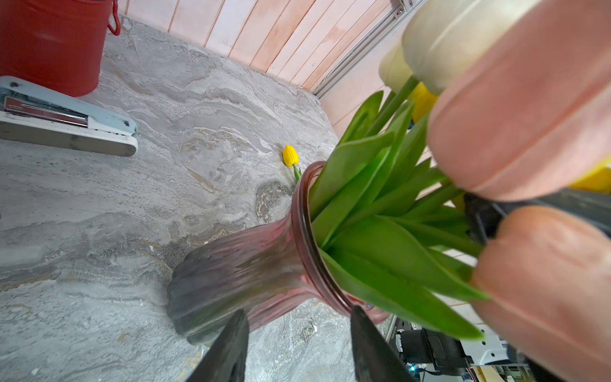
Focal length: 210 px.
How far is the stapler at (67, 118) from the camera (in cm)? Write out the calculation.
Real size ~ 5.0 cm
Edges: (63, 147), (71, 96)
Size in pixels = sqrt((71 - 63)**2 + (147 - 96)**2) = 52 px
Depth = focal length * real size / size in pixels = 210 * 5.0 / 52 = 20.2 cm
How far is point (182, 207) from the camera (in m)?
0.284
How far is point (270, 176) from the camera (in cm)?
43.5
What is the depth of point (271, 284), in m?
0.148
